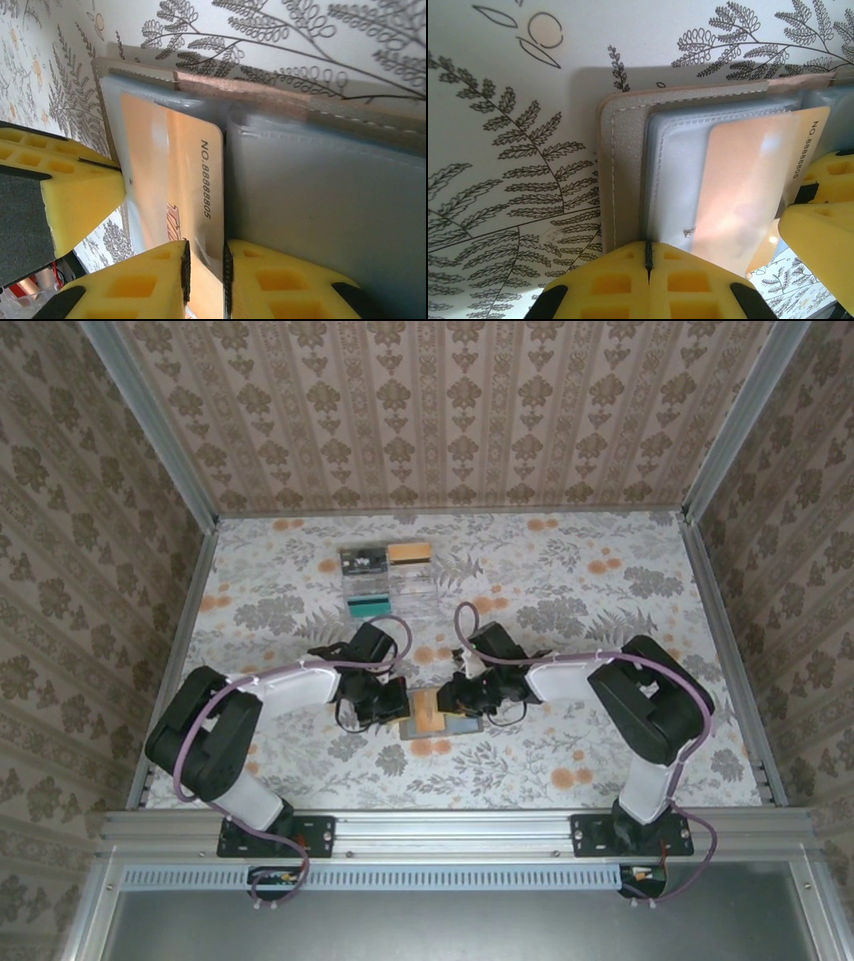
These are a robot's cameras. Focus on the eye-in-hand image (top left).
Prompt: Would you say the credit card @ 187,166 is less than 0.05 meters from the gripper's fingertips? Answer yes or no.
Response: yes

